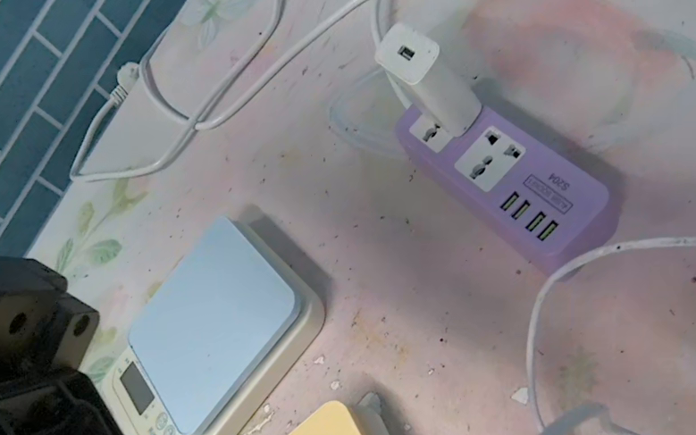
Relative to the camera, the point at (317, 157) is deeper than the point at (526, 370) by 6.7in.
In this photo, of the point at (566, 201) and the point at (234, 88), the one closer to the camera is the point at (566, 201).
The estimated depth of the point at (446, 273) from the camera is 15.8in.
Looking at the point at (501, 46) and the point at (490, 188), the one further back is the point at (501, 46).
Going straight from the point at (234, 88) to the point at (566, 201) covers 14.6in.
